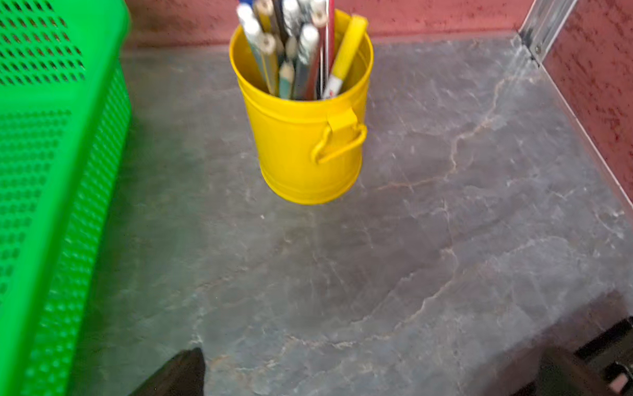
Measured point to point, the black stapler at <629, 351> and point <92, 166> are 0.376m apart.
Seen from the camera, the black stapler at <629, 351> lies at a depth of 0.210m.
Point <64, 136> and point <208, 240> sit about 0.113m from each other.
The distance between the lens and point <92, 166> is 0.260m.
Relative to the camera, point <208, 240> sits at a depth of 0.293m.
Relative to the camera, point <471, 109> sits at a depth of 0.352m.
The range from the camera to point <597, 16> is 0.351m.
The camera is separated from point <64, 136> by 0.219m.
